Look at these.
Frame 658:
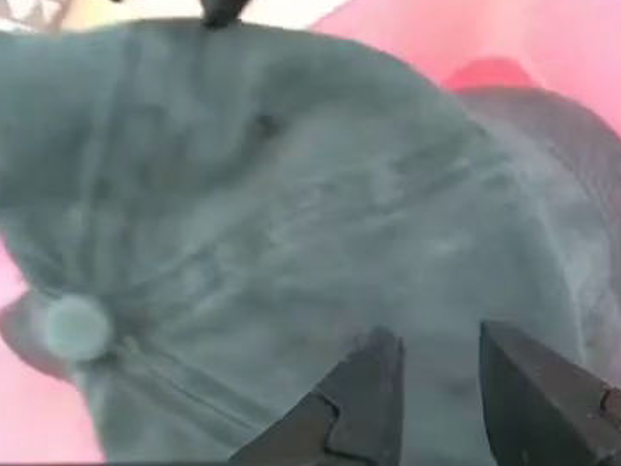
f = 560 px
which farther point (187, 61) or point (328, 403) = point (187, 61)
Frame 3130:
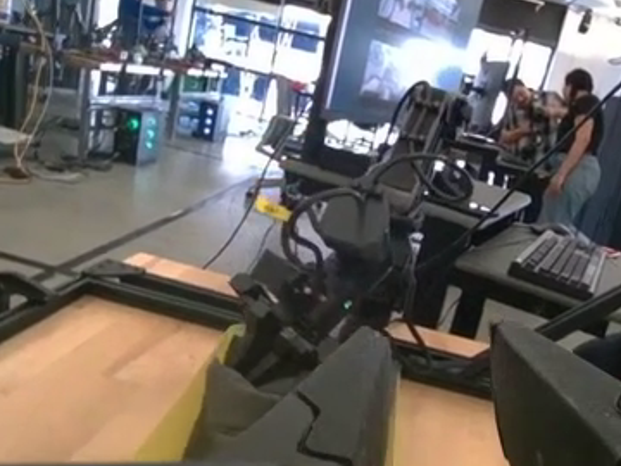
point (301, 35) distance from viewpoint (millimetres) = 5260
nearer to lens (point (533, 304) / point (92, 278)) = point (92, 278)
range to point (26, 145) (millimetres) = 4395
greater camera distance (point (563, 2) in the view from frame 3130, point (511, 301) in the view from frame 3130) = point (563, 2) in the view from frame 3130
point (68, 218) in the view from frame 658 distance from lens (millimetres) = 143
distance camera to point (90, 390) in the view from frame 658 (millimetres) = 151
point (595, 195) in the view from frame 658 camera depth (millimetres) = 162
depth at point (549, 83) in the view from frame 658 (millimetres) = 231
